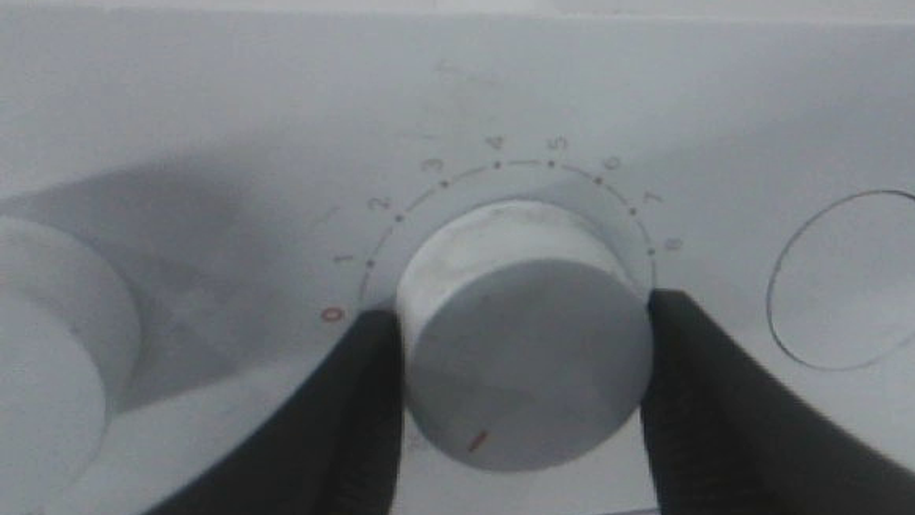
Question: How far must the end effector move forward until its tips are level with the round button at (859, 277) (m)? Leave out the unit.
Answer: 0.020

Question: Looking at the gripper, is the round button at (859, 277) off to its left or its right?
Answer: right

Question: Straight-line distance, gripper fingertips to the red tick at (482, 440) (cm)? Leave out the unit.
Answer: 1.3

